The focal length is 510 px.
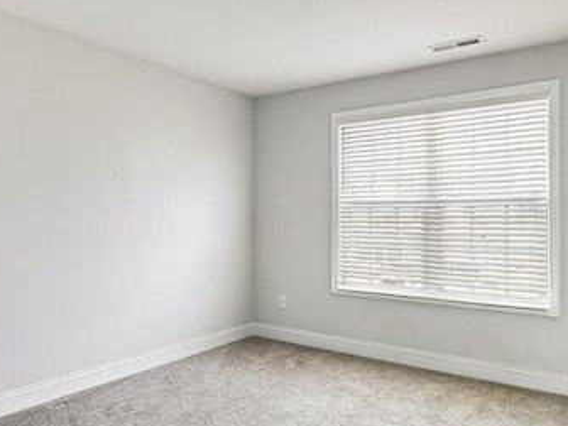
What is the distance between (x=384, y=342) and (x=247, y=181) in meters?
1.91

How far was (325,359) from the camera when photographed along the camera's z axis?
4276mm

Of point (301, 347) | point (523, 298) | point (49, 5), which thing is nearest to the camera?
point (49, 5)

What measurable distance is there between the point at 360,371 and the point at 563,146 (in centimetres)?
210

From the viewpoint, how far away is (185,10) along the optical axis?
2.92 meters

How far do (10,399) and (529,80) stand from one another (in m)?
3.97

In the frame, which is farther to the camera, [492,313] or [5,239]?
[492,313]

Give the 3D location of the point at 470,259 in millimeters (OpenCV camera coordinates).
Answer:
(1370, 348, 4037)

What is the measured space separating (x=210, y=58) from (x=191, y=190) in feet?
3.66

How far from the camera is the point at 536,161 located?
3797mm

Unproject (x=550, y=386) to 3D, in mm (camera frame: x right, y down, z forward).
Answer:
(1757, 1163, 3691)

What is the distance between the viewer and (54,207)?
10.3 feet

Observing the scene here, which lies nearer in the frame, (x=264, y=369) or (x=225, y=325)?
(x=264, y=369)

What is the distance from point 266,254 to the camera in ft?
16.3

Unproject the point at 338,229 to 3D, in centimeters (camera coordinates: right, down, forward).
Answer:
(46, 14, 460)

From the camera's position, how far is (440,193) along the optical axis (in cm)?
417

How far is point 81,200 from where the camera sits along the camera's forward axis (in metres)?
3.31

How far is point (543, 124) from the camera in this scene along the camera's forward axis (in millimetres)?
3770

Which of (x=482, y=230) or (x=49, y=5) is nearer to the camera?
(x=49, y=5)

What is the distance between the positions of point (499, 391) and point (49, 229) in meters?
3.17

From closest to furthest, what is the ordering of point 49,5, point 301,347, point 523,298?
point 49,5 → point 523,298 → point 301,347

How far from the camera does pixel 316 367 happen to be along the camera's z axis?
13.2 feet

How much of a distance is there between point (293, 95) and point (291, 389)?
265cm
